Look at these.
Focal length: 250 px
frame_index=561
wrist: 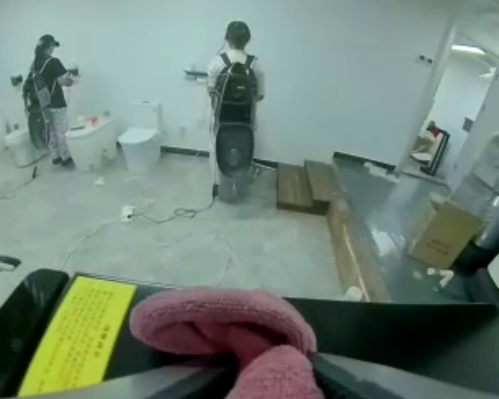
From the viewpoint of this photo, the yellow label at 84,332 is 0.11 m away.
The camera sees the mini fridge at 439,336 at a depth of 0.13 m.
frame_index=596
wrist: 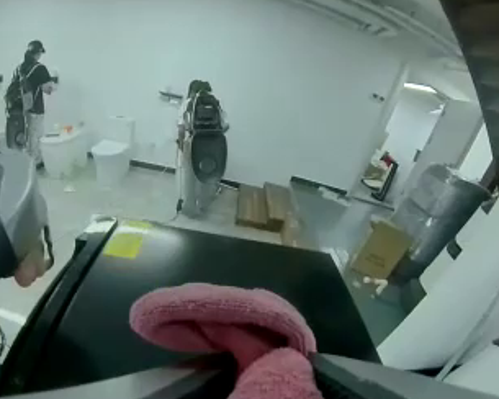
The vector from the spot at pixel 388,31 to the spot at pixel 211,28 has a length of 2.10 m.
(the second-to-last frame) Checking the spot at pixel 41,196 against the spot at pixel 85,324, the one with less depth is the spot at pixel 85,324.
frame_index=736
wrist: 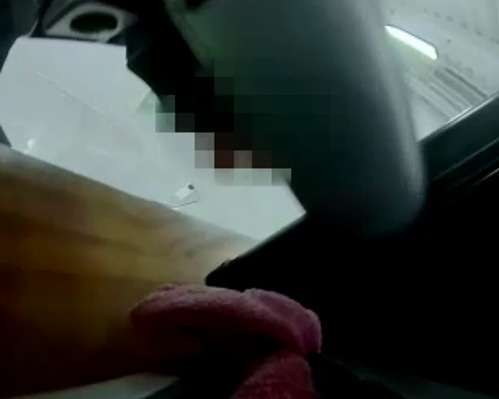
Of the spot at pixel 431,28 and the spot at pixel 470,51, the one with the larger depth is the spot at pixel 431,28.
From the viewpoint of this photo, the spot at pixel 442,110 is 3.16 m away.
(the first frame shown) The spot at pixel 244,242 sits 2.08 m from the camera.
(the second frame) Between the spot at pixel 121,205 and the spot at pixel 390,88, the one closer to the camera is the spot at pixel 121,205.
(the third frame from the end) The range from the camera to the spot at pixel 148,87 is 2.95 m.
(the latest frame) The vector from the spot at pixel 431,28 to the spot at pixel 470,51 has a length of 0.62 m.
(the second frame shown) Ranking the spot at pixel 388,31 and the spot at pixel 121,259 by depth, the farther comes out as the spot at pixel 388,31.
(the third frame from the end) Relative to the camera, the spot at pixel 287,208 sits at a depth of 2.56 m.
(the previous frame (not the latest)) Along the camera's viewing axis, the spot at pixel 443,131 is 3.02 m out.
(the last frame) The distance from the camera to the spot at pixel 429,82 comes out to 3.27 m.
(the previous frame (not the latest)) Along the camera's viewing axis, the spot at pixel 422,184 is 2.04 m out.
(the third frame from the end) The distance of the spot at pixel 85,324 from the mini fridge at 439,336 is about 0.23 m.
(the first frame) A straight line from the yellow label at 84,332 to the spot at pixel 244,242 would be 2.00 m long.
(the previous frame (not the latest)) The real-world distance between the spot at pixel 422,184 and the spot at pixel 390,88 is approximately 1.79 m.
